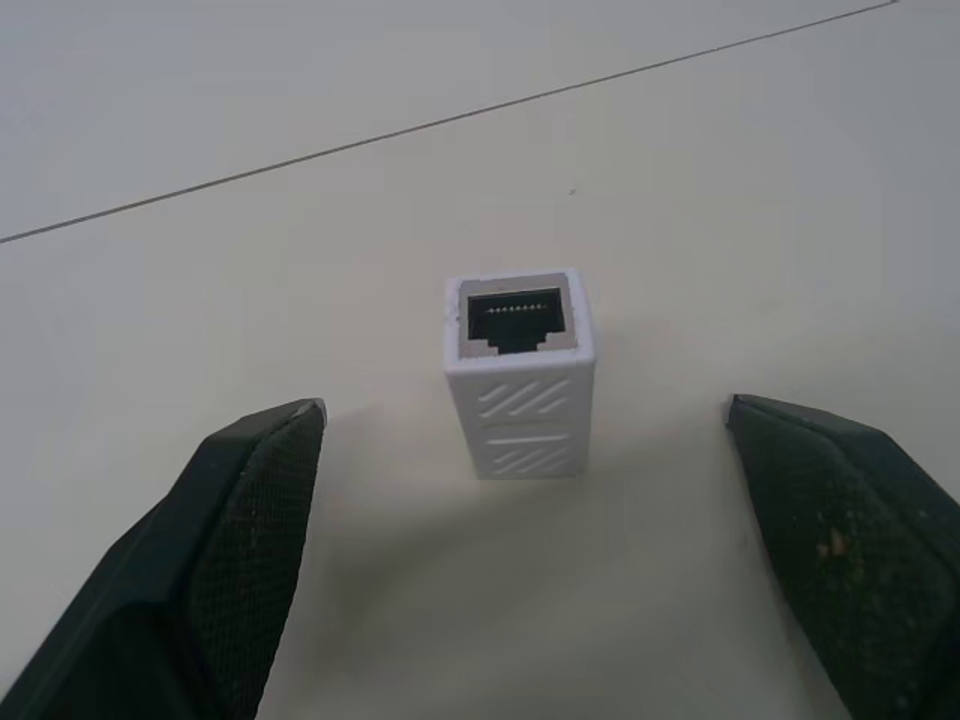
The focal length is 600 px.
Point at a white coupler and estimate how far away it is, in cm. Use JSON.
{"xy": [521, 371], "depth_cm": 8.4}
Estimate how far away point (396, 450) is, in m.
0.109
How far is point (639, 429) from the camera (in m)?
0.109
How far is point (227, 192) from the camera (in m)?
0.168
